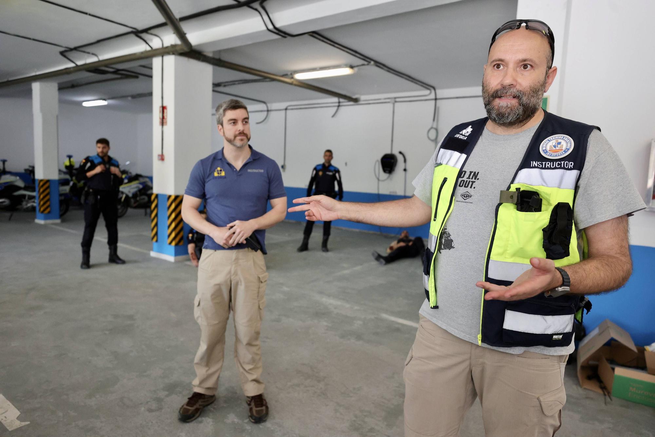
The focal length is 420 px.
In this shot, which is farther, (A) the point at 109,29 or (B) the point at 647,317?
(A) the point at 109,29

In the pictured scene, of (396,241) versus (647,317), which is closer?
(647,317)

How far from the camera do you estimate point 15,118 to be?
11.9m

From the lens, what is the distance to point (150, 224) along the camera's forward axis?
9.48 m

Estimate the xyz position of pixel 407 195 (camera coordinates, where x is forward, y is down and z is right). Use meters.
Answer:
(9.32, -0.51, 1.80)

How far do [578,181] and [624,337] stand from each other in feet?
7.72

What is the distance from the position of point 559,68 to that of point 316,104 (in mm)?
8120

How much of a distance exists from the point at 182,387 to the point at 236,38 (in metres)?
4.25

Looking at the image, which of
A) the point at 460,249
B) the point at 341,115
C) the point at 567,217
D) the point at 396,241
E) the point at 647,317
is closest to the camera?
the point at 567,217

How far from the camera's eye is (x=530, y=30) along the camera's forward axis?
1158mm

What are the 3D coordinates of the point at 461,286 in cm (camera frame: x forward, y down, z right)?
(122, 20, 39)

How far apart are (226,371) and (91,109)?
13560 millimetres

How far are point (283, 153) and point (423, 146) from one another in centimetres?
426

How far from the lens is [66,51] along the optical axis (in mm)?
6895

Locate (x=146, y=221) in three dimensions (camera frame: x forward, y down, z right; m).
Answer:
(9.88, 0.06, -4.31)

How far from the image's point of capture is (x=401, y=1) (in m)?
3.90

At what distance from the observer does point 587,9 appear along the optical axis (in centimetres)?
293

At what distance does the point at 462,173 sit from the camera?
1244mm

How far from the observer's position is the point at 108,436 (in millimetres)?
2059

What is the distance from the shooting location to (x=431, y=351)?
1.27 meters

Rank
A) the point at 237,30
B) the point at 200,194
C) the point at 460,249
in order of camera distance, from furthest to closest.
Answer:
the point at 237,30 → the point at 200,194 → the point at 460,249

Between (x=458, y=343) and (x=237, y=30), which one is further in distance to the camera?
(x=237, y=30)

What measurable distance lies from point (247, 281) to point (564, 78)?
106 inches
